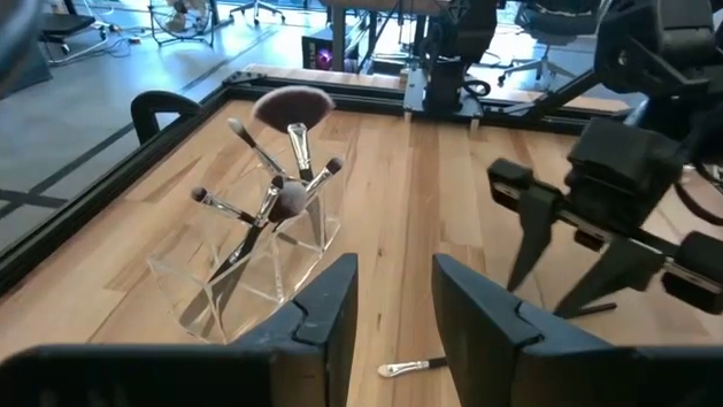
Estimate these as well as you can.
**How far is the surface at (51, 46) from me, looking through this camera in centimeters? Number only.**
328

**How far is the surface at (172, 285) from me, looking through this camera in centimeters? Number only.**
32

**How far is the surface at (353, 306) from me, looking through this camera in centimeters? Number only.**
9

